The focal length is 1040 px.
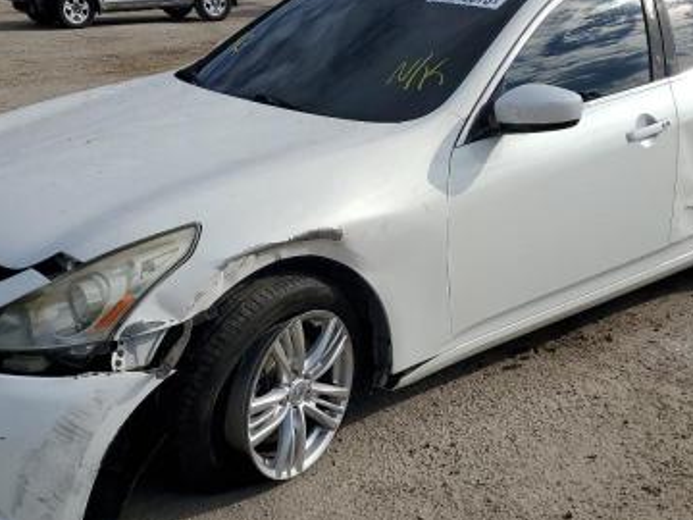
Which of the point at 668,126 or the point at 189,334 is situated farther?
the point at 668,126

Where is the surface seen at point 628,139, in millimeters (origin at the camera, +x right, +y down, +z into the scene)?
(1065, -454, 3891)

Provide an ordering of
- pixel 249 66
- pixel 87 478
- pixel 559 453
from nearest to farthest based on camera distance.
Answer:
pixel 87 478
pixel 559 453
pixel 249 66

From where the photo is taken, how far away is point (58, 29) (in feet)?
57.9

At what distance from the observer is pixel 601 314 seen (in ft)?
15.1

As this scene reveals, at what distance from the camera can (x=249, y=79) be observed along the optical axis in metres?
4.09

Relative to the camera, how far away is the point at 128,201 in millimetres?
3008

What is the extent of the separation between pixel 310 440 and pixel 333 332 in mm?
374

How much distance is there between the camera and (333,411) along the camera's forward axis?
337 centimetres

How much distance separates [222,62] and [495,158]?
1447 millimetres

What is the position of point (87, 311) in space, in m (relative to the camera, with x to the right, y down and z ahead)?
(-0.68, 0.13, 2.77)

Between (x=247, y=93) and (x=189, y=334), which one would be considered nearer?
(x=189, y=334)

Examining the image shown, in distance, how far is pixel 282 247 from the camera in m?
3.01

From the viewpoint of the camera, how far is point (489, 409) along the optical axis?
3784mm

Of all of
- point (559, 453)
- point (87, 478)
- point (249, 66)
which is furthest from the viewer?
point (249, 66)

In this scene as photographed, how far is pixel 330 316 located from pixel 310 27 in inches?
59.5

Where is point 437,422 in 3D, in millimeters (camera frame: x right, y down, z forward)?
(323, 572, 3689)

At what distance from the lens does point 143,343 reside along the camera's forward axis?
9.18 feet

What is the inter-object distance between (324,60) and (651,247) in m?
1.50

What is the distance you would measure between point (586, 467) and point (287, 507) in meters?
0.99

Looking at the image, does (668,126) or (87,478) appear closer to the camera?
(87,478)

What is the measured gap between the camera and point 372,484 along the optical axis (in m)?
3.32

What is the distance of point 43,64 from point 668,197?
34.7 ft
